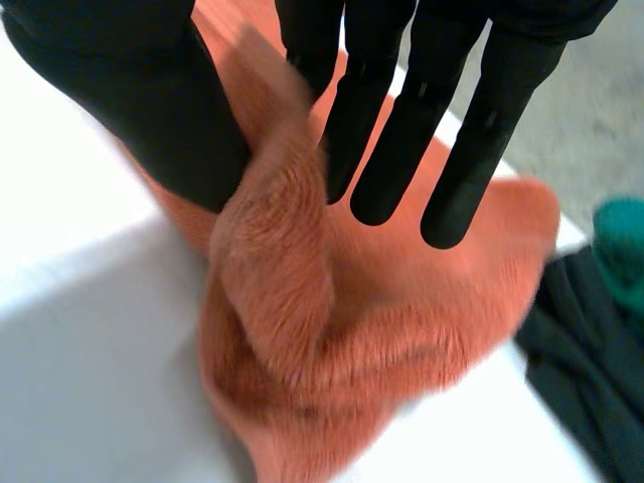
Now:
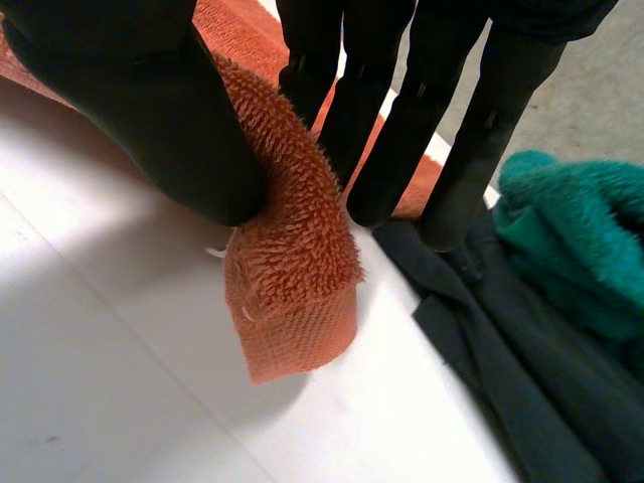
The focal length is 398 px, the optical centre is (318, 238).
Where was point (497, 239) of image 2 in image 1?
[613, 304]
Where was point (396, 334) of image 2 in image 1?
[519, 404]
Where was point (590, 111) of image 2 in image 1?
out of view
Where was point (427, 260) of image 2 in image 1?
[539, 324]
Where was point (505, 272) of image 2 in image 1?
[626, 340]
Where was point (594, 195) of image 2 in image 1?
out of view
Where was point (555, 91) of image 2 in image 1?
[634, 120]
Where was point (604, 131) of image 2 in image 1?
out of view
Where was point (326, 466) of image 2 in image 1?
out of view
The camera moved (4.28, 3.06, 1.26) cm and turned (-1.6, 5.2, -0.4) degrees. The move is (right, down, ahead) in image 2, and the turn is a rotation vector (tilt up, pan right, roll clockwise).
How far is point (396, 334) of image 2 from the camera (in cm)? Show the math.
Same point in image 1: (519, 404)
Lens distortion: small
Corrected for the turn = (519, 404) rotated by (1.6, -5.2, 0.4) degrees = (473, 386)
Shift in x = 473 - 396 = 77 px
Pixels from centre = 473 - 318 = 155 px
Depth = (focal length · move right - pixels from centre · move ahead) / shift = (398 · 4.28 - 155 · 1.26) / 77 = (1703.44 - 195.3) / 77 = 1508.14 / 77 = 19.6 cm
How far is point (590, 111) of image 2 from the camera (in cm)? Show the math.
Same point in image 1: out of view, so can't triangulate
Estimated depth ≈ 48.9 cm
